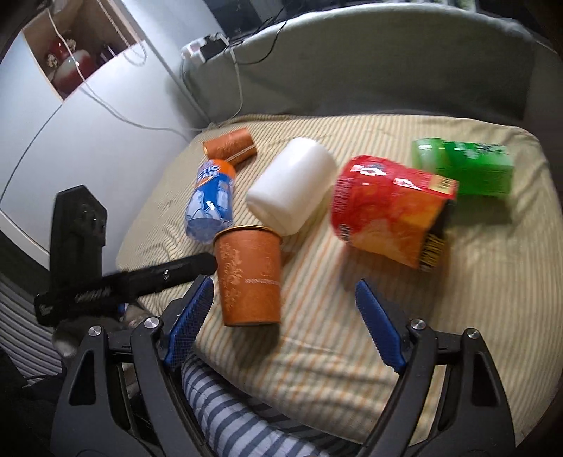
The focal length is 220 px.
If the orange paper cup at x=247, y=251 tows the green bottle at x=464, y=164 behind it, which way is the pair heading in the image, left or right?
left

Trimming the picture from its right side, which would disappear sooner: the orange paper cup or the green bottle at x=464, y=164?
the green bottle

